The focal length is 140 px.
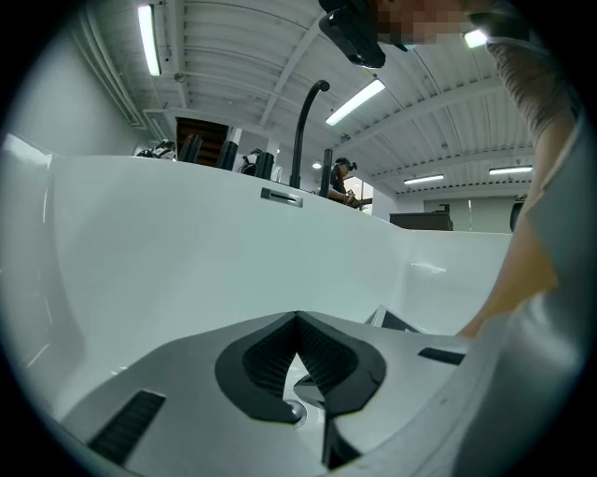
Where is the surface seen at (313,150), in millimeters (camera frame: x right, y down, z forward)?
(409, -2285, 3299)

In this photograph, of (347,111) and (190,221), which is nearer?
(190,221)

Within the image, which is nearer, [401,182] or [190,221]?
[190,221]

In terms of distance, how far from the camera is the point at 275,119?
249.5 centimetres

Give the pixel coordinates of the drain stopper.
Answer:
[294, 411]

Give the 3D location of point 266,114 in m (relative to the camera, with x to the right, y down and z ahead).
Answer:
(-0.608, -2.387, 2.150)

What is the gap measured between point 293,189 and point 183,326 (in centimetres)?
42.6

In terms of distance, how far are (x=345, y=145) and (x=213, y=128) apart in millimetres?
3128

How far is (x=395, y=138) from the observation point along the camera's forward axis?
2.339 metres

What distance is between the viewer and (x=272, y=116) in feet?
7.913

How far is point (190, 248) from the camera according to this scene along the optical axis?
247 millimetres

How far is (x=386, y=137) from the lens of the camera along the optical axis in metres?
2.398

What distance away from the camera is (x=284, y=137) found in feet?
9.274

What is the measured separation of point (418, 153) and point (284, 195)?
13.682 ft

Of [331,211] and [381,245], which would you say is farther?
[381,245]

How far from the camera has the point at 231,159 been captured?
302 millimetres

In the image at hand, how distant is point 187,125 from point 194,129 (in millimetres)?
198

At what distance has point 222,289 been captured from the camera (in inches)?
10.97
